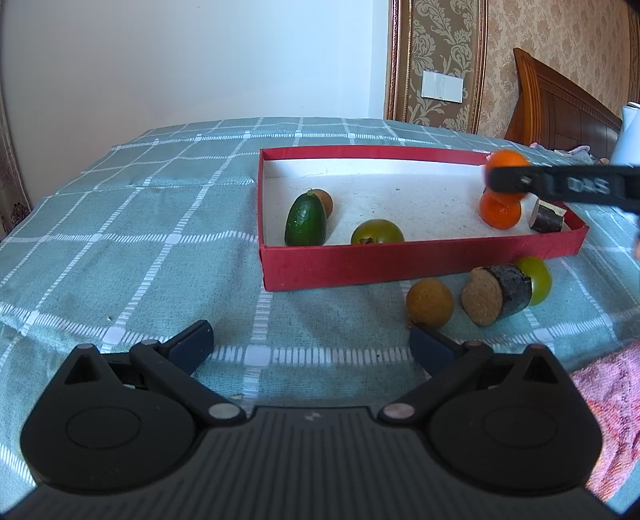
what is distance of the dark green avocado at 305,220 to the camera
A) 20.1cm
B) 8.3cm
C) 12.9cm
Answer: A) 20.1cm
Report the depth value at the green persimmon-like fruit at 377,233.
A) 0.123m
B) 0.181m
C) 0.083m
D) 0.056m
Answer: B) 0.181m
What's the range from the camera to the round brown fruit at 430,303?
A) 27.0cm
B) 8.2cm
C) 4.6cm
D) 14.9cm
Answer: D) 14.9cm
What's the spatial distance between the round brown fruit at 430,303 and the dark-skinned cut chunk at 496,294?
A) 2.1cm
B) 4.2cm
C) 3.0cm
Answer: B) 4.2cm
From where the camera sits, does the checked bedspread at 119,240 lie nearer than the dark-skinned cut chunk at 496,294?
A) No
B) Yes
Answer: A) No
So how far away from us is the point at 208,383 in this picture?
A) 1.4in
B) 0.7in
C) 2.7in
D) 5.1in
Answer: D) 5.1in
